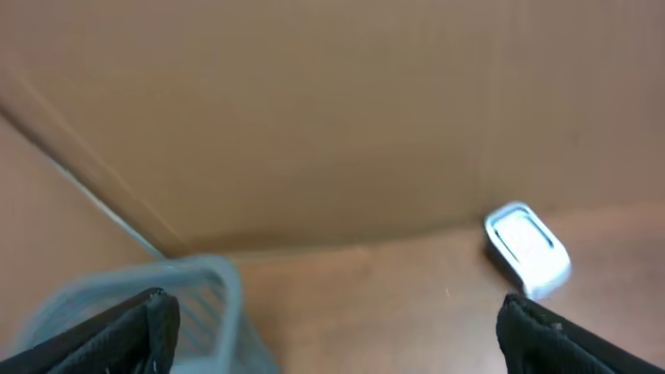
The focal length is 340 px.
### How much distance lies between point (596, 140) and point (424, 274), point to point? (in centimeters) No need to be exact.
37 centimeters

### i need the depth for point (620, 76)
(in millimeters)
464 millimeters

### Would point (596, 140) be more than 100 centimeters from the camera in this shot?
No

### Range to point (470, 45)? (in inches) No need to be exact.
17 inches

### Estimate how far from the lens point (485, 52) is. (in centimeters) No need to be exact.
44 centimeters

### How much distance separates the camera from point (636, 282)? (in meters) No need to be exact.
0.54 meters

